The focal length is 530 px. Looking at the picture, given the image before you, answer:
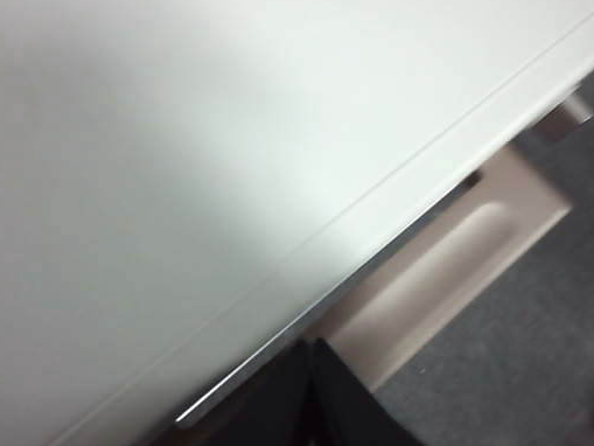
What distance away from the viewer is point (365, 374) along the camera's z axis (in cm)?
13.2

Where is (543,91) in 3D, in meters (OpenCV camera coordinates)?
(0.064, -0.034, 0.136)

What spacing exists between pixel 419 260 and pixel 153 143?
7.4cm

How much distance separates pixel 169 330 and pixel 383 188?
2.35 inches

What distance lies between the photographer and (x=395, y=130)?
132 mm

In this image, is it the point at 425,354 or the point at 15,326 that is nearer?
the point at 15,326

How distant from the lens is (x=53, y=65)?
0.129 meters

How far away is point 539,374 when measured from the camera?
0.329 meters

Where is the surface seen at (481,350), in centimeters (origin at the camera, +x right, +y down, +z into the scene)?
(11.6, 8.0, 33.0)

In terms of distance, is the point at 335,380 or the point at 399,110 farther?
the point at 399,110

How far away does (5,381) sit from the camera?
112 millimetres

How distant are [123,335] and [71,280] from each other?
0.017 m

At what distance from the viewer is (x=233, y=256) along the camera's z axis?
0.122 metres

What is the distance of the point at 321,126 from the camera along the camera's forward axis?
0.131m

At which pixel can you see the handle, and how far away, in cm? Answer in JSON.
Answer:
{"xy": [455, 273], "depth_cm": 14.1}

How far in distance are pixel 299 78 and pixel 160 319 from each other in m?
0.067

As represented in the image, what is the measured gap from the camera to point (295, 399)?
95mm

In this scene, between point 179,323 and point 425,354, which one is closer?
point 179,323
